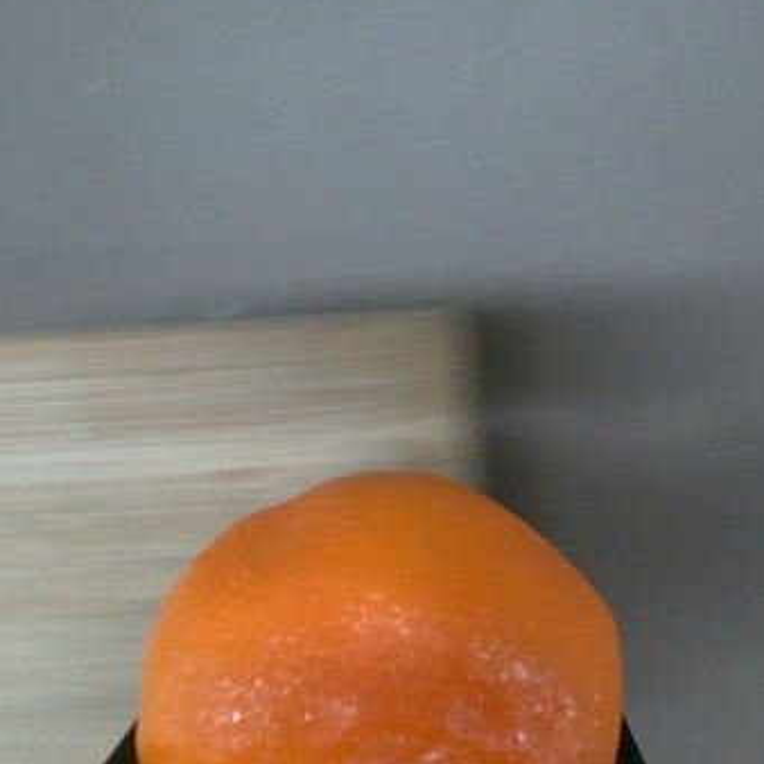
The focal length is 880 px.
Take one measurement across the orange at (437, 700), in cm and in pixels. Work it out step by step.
Actual span ≈ 6.7 cm
Endpoints: (143, 700), (620, 700)
Apparent span = 620 - 143 = 477 px
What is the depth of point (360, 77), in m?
0.21
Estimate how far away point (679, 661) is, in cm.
24.3
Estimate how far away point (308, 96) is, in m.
0.21
